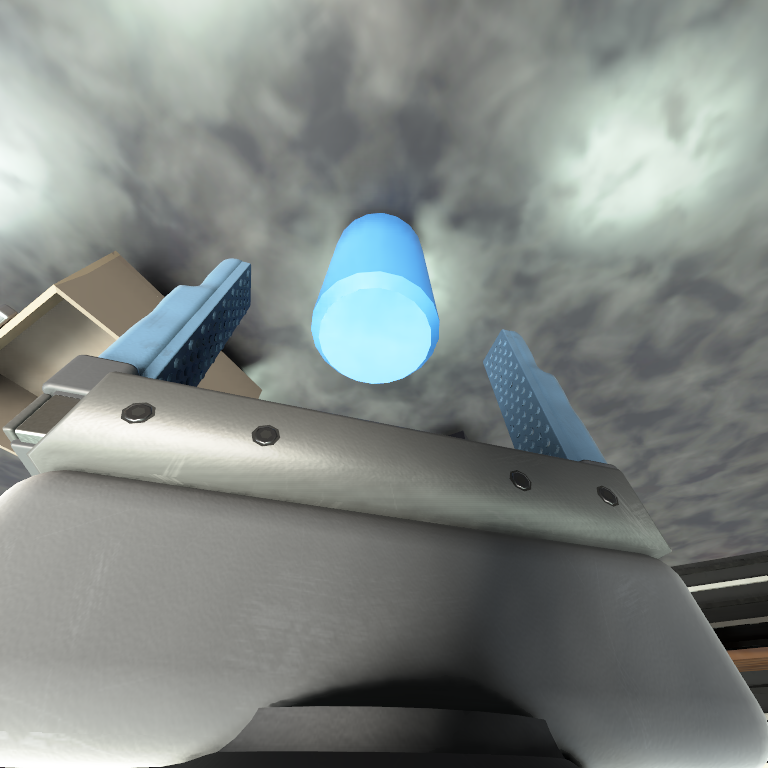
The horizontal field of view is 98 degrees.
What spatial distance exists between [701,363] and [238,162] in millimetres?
388

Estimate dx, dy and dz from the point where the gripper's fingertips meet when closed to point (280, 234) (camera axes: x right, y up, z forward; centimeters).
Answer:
(-6.7, 7.0, 7.2)

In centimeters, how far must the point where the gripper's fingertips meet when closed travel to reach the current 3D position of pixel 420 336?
2.1

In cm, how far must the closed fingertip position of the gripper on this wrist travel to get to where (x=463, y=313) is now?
12.8

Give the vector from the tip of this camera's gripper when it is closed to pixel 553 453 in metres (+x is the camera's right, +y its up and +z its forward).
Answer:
(0.055, -0.052, -0.046)

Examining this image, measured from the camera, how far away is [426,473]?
2.46 inches

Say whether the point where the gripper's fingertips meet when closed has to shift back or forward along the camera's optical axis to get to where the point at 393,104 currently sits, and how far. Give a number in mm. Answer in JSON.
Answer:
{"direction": "forward", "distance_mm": 29}

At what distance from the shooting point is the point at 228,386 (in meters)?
0.245

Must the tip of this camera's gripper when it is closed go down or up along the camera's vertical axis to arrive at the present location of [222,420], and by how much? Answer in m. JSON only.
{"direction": "down", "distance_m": 0.036}

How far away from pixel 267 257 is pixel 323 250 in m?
0.040

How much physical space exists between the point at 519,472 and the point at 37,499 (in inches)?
3.01

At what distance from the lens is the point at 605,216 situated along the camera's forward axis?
0.700ft

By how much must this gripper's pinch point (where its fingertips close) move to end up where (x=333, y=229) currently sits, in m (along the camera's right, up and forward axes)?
(-0.031, 0.072, 0.070)

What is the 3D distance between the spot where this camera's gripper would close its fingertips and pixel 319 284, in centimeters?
11.3

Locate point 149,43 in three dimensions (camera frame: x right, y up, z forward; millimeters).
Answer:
(-116, 168, 164)

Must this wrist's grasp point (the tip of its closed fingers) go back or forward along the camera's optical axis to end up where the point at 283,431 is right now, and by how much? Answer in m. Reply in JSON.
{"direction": "back", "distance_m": 0.089}

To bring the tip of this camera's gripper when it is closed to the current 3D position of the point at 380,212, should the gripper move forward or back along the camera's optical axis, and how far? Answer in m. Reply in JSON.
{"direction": "forward", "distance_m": 0.063}

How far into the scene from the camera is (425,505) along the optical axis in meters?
0.057

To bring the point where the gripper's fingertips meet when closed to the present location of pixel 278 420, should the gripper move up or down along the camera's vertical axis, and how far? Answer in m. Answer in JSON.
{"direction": "down", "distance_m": 0.037}

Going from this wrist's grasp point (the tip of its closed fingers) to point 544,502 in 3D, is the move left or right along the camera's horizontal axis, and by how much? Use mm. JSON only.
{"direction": "right", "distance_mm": 34}
